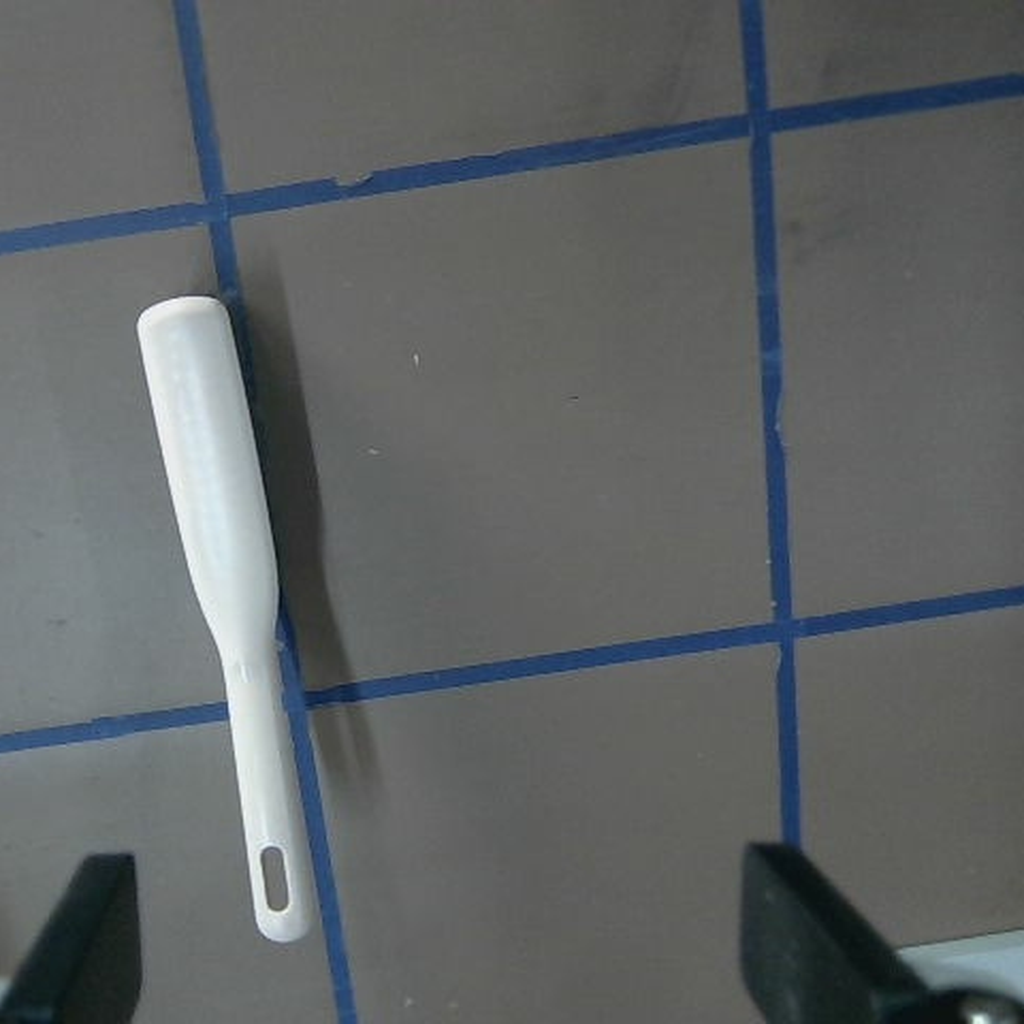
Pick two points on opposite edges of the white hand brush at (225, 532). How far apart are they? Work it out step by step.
Real size ≈ 27.5 cm
Edge pixels: (178, 298), (306, 930)
Size in pixels = √((306 - 178)² + (930 - 298)²) = 645 px
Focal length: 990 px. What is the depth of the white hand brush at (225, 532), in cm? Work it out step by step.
Distance from the camera = focal length × real size / size in pixels = 990 × 27.5 / 645 = 42.2 cm
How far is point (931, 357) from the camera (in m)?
0.46
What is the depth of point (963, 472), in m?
0.47
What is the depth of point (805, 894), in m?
0.13
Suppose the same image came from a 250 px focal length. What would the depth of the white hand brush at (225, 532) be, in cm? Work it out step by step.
Distance from the camera = focal length × real size / size in pixels = 250 × 27.5 / 645 = 10.7 cm
